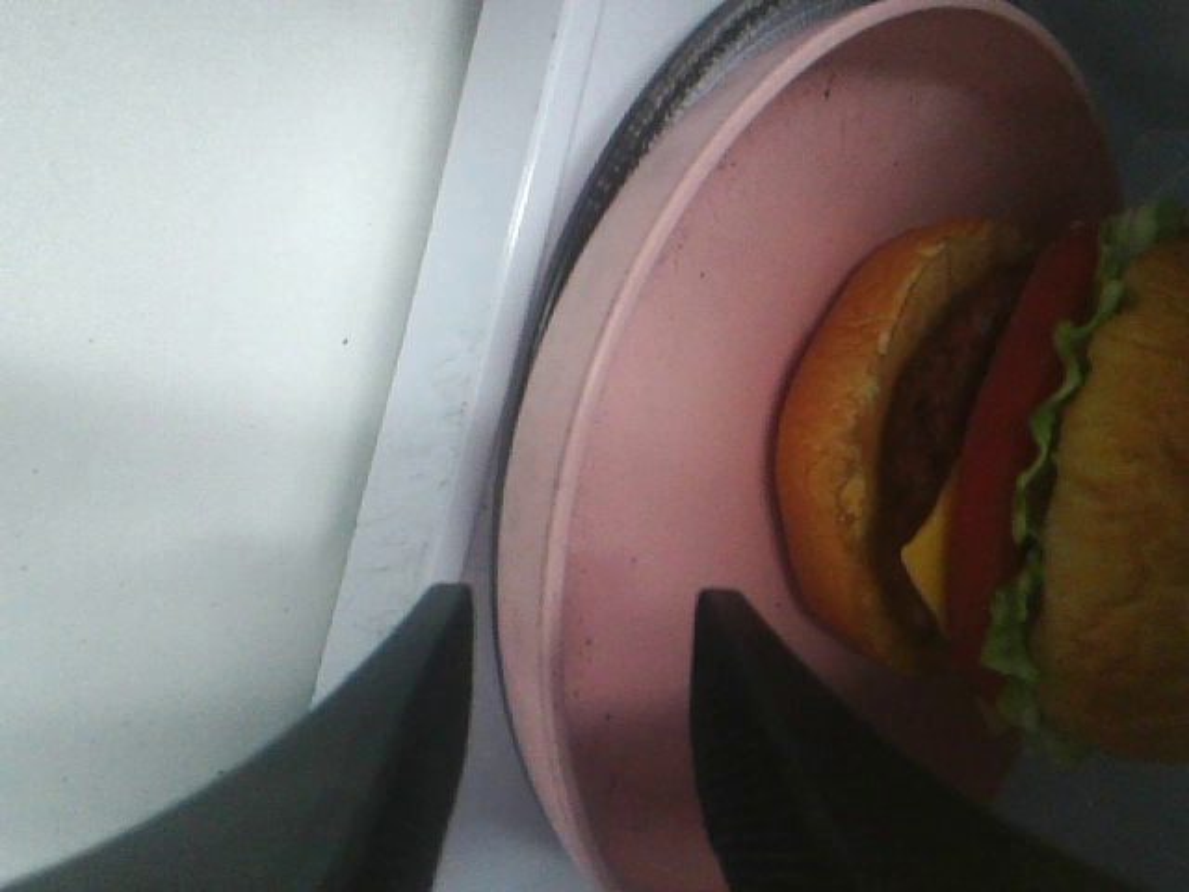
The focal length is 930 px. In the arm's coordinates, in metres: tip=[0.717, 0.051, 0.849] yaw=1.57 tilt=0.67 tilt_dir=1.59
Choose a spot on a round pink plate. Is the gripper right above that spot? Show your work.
Round pink plate: pixel (706, 335)
Where the gripper would land: (536, 608)
Gap right in the picture ≈ 0.061 m
Gap up in the picture ≈ 0.023 m
Picture right, in the arm's axes = (cos(yaw), sin(yaw)) = (cos(1.57), sin(1.57)) = (0.001, 1.000)
Picture up, in the arm's axes = (-sin(yaw), cos(yaw)) = (-1.000, 0.001)
Move = gap right × picture right + gap up × picture up = 0.061 × (0.001, 1.000) + 0.023 × (-1.000, 0.001) = (-0.023, 0.061) m
Target = tip + move = (0.717, 0.051) + (-0.023, 0.061) = (0.694, 0.112) m
Length of the move = √((-0.023)² + 0.061²) = 0.065 m
Lined up (within 0.02 m)? 0.065 ≥ 0.02, so no
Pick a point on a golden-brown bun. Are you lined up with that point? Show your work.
Golden-brown bun: pixel (1124, 511)
Where the gripper would land: (536, 608)
Gap right in the picture ≈ 0.071 m
Gap up in the picture ≈ 0.012 m
Picture right, in the arm's axes = (cos(yaw), sin(yaw)) = (cos(1.57), sin(1.57)) = (0.001, 1.000)
Picture up, in the arm's axes = (-sin(yaw), cos(yaw)) = (-1.000, 0.001)
Move = gap right × picture right + gap up × picture up = 0.071 × (0.001, 1.000) + 0.012 × (-1.000, 0.001) = (-0.012, 0.071) m
Target = tip + move = (0.717, 0.051) + (-0.012, 0.071) = (0.705, 0.122) m
Length of the move = √((-0.012)² + 0.071²) = 0.072 m
Lined up (within 0.02 m)? 0.072 ≥ 0.02, so no
